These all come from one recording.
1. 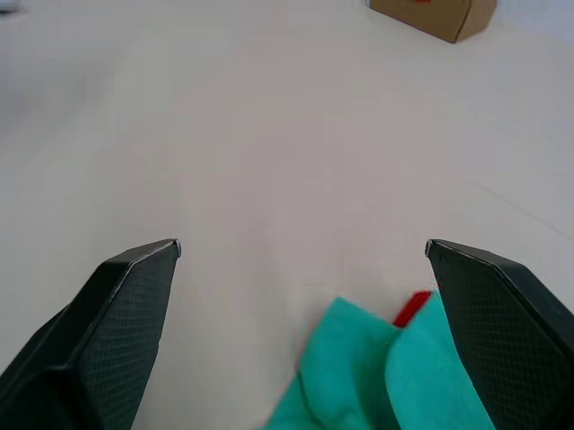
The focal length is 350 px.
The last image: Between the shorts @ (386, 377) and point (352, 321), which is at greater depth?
The more distant is point (352, 321).

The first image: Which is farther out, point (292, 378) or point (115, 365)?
Point (292, 378) is deeper.

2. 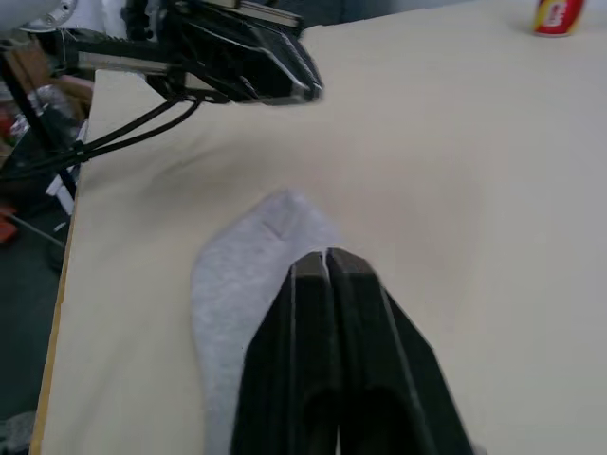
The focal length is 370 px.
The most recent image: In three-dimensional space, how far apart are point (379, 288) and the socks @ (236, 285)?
Around 10.7 centimeters, point to point.

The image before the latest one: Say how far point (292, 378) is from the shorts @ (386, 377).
~4.3 centimeters

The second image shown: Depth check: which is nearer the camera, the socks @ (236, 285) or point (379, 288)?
Point (379, 288) is nearer.

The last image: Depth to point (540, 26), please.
45.6 centimeters or so.

